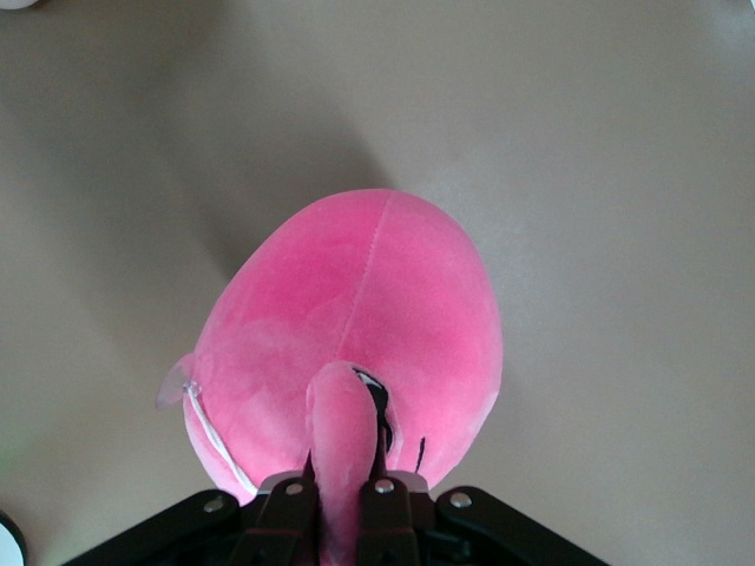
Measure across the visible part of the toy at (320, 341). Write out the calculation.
True size ≈ 13.4 cm
Endpoints: (233, 278), (467, 448)
Apparent size = √((467 - 233)² + (448 - 278)²) = 289 px
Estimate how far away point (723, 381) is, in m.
0.475
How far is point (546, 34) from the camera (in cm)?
41.5
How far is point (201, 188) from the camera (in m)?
0.460
